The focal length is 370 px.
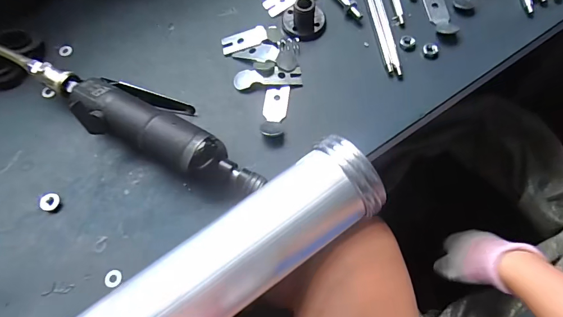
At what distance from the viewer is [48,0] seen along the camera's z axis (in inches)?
15.09

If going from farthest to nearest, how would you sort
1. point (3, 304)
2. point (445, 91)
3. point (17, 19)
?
point (17, 19) → point (445, 91) → point (3, 304)

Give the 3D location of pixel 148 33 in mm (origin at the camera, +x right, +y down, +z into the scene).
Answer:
(-135, -127, 373)

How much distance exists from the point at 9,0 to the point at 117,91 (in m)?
0.19

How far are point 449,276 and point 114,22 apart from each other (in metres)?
0.48

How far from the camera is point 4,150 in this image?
32.6 centimetres

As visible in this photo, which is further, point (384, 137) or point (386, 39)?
point (386, 39)

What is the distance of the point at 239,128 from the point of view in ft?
1.08

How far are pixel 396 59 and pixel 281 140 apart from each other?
0.13 m

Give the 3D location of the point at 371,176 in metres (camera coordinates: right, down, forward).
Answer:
(0.052, 0.010, 0.214)

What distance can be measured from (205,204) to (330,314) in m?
0.16

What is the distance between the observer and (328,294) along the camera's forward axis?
34.8cm

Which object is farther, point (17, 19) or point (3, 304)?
point (17, 19)

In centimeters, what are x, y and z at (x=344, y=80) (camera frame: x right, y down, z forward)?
(6.0, -7.3, 34.5)

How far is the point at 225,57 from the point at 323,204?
0.20 metres

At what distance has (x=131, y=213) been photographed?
29.8 centimetres

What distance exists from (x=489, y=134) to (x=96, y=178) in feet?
1.77

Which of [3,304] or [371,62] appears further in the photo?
[371,62]

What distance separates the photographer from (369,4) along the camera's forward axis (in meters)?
0.37

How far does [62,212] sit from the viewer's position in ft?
0.99

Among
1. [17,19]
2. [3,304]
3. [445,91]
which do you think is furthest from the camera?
[17,19]

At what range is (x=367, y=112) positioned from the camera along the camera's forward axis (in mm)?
332

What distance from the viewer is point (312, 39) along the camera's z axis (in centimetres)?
36.1
